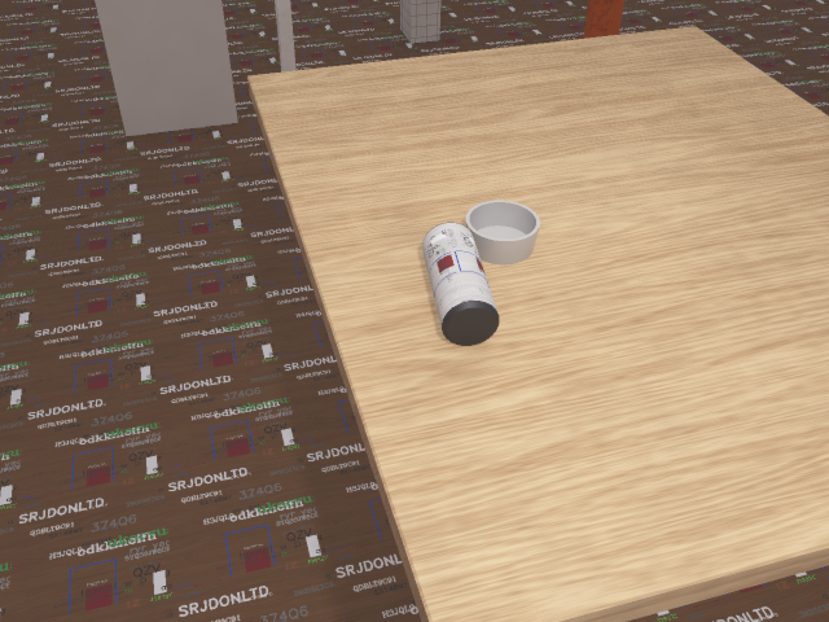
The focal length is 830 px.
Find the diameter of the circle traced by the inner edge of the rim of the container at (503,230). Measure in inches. 2.8
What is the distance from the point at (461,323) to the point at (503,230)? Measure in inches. 7.9
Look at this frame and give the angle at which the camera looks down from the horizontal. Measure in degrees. 40
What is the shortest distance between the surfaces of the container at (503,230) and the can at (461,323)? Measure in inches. 0.3
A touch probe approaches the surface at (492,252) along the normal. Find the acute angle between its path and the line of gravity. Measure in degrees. 84
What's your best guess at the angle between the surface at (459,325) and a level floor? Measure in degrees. 90
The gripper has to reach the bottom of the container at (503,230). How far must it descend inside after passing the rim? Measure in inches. 1.1
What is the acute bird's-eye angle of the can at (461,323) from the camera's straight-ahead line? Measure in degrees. 8
